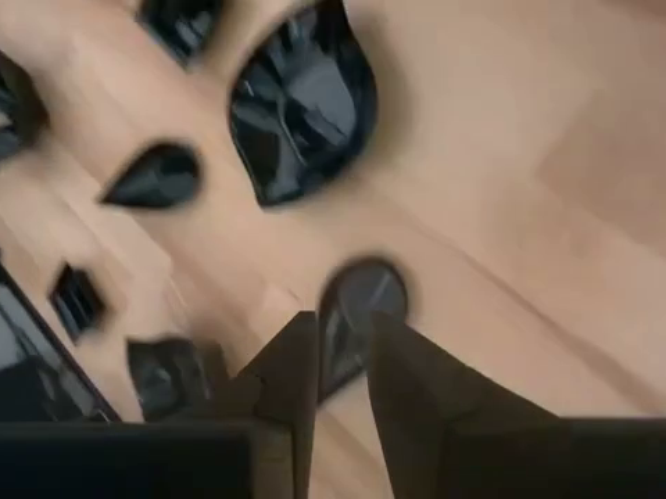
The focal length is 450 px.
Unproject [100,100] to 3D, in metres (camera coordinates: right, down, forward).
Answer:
(-0.184, -0.118, 0.343)

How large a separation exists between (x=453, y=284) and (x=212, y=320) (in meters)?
0.181

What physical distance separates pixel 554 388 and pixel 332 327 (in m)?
0.113

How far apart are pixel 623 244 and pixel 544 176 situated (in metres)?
0.043

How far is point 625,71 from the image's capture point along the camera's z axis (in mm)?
185

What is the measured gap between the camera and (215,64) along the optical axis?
0.916 ft

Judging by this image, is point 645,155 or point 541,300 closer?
point 645,155

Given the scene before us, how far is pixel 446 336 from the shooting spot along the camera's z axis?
0.238 m

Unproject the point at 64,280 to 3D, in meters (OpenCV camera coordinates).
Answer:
(-0.247, 0.029, 0.395)

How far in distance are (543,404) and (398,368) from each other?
17.9 cm

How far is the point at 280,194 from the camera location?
0.788 feet

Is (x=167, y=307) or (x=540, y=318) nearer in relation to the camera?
(x=540, y=318)

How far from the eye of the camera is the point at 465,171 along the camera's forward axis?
220mm

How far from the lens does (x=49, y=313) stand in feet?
1.461

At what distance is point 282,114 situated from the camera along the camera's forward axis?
231mm

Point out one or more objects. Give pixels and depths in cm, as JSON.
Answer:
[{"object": "small dark plate", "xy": [365, 290], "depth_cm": 24.5}]

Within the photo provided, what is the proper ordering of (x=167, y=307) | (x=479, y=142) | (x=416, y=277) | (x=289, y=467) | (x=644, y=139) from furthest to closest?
(x=167, y=307) > (x=416, y=277) > (x=479, y=142) > (x=644, y=139) > (x=289, y=467)

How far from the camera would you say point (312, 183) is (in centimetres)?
23.3
